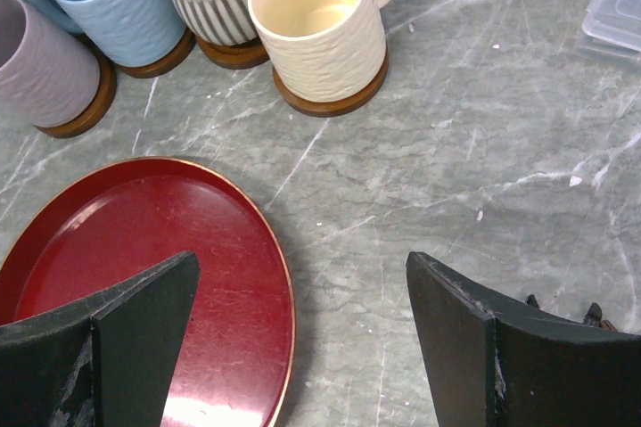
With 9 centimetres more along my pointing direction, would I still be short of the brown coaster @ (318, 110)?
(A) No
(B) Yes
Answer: B
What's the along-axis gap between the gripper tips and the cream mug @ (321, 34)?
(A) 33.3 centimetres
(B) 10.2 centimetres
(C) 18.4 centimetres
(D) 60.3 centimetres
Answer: C
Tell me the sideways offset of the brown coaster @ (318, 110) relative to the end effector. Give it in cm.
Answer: Right by 0.7 centimetres
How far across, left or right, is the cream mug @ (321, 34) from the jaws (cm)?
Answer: Right by 0.8 centimetres
